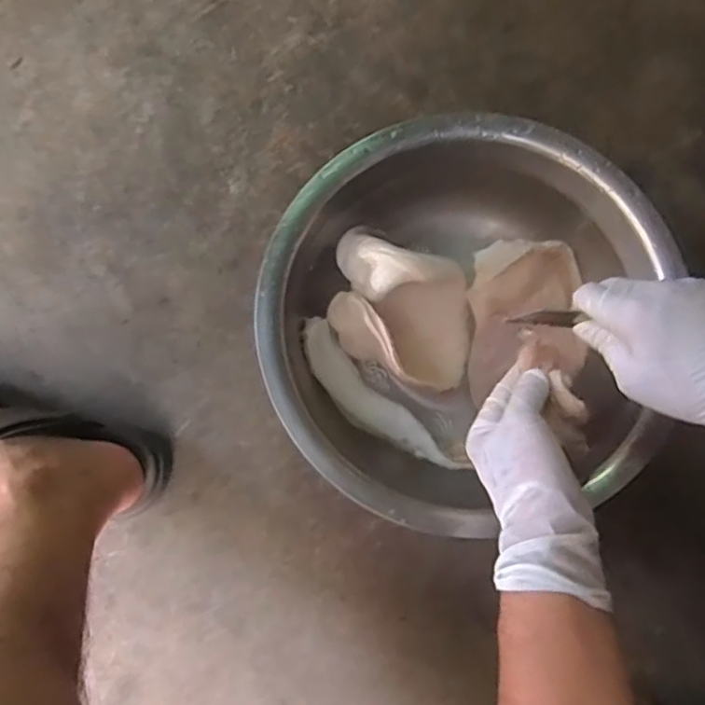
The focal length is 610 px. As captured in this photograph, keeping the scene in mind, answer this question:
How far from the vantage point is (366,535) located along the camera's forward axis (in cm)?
55.9

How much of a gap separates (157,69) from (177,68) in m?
0.022

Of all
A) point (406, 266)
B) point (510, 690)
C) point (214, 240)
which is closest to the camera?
point (510, 690)

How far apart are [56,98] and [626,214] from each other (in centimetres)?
57.1

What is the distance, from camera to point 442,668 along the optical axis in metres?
0.531

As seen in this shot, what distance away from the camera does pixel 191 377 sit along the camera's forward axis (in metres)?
0.582

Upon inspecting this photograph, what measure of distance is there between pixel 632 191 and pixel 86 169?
20.36 inches

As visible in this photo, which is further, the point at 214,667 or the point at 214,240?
the point at 214,240

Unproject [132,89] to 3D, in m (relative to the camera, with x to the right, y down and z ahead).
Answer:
(-0.231, -0.277, 0.645)

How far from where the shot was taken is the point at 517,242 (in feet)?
1.757

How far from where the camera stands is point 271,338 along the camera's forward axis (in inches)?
19.23

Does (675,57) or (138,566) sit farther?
(675,57)

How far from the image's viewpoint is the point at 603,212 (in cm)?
51.7

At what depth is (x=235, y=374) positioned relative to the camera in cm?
58.4

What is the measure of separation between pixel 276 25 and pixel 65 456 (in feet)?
1.584

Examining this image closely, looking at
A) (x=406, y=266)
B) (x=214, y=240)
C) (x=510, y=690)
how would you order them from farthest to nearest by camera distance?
(x=214, y=240), (x=406, y=266), (x=510, y=690)

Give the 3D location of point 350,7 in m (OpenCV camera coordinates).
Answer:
(-0.002, -0.369, 0.657)

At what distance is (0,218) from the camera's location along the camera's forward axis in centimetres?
61.8

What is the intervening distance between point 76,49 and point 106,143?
120mm

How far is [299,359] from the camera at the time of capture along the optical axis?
0.520 meters

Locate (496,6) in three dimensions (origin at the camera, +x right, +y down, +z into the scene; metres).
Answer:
(0.155, -0.373, 0.661)

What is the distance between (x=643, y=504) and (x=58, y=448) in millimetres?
500

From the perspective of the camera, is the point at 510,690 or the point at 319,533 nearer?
the point at 510,690
